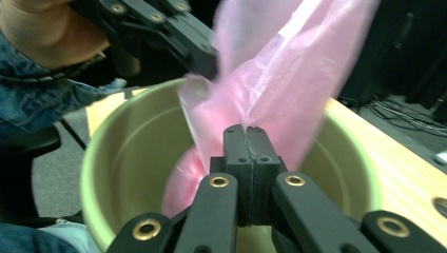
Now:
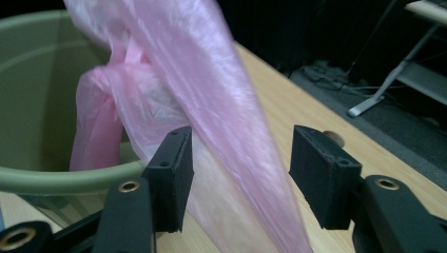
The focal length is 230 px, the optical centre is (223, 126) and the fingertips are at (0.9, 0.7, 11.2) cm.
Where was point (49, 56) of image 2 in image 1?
[168, 116]
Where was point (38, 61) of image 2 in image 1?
[158, 122]
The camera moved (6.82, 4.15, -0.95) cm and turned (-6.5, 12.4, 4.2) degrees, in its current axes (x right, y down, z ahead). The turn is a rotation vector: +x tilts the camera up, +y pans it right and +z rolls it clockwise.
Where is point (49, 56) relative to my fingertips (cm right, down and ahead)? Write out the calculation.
In image 1: (168, 116)
Lens distortion: small
Corrected for the turn = (168, 116) rotated by (6.5, -12.4, -4.2) degrees = (109, 94)
Shift in x = 109 - 49 = 60 px
Pixels from centre = 109 - 223 = -114 px
Depth = (focal length * move right - pixels from centre * move ahead) / shift = (230 * 6.82 - (-114) * (-0.95)) / 60 = (1568.6 - 108.3) / 60 = 1460.3 / 60 = 24.3 cm
Right of the camera ~ -18.6 cm
Down from the camera ~ -7.5 cm
Offset = (right, down, depth) - fingertips = (-18.6, -7.5, 24.3) - (0.9, 0.7, 11.2) = (-19.5, -8.2, 13.1) cm
Would closing now pinch that exact spot? no
